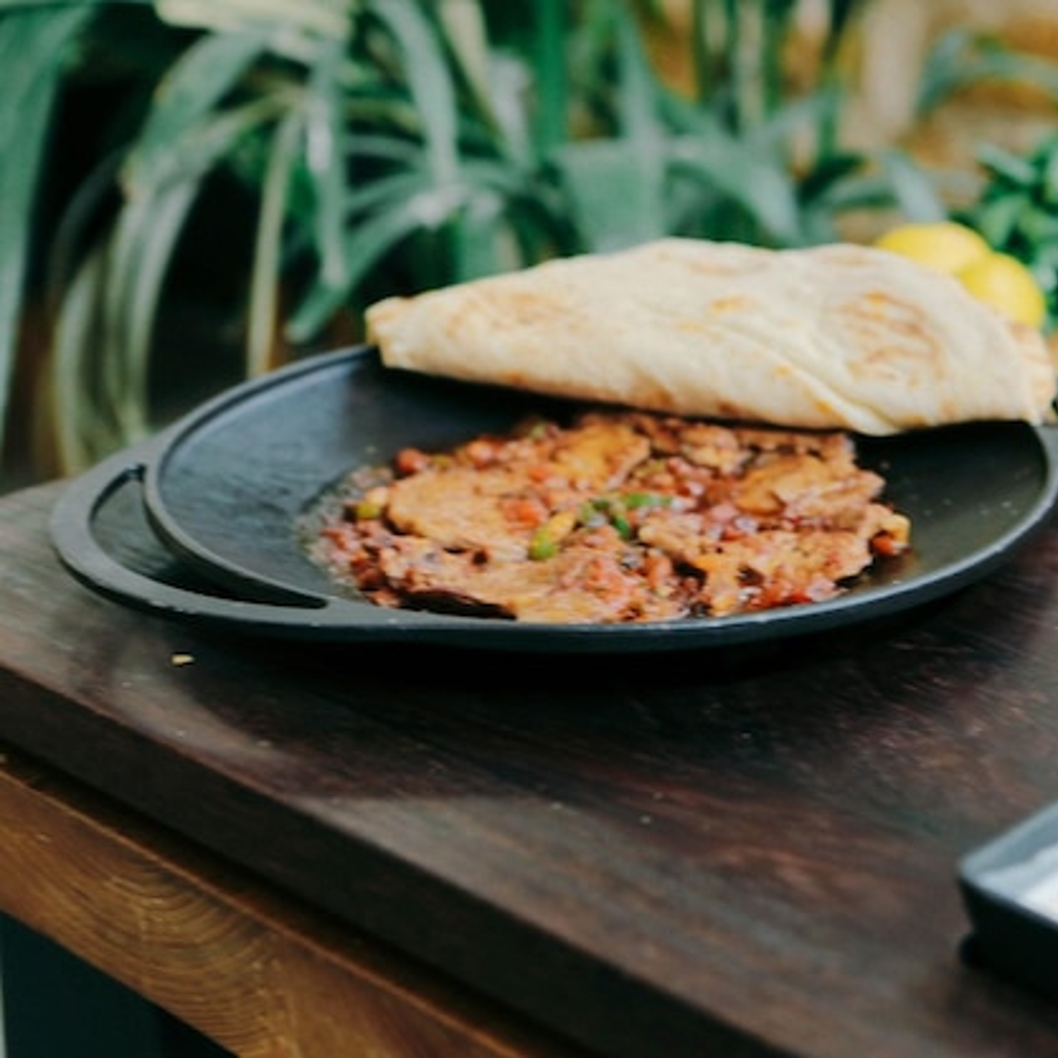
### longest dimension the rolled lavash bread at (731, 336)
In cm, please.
23.0

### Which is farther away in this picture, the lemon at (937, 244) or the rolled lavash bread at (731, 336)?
lemon

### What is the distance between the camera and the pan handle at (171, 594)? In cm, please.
73.4

